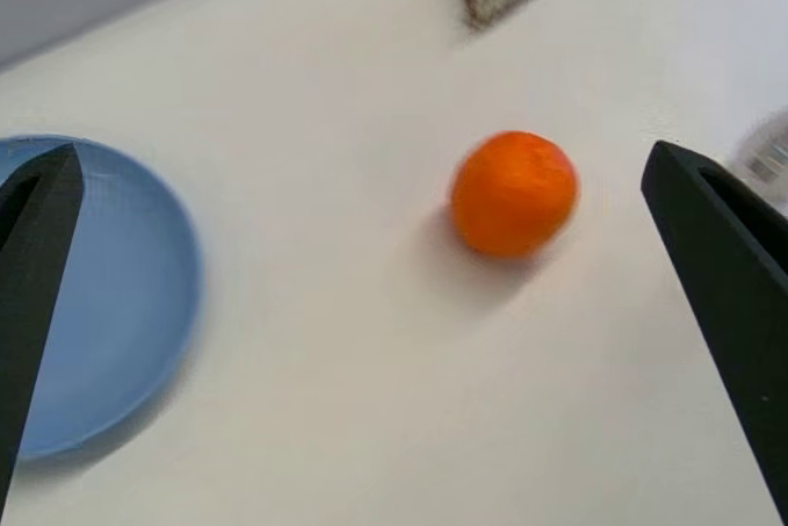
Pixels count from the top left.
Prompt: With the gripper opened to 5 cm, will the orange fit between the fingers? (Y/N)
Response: N

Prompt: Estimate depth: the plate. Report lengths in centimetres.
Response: Around 43.9 cm

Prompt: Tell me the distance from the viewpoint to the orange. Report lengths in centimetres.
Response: Around 42.7 cm

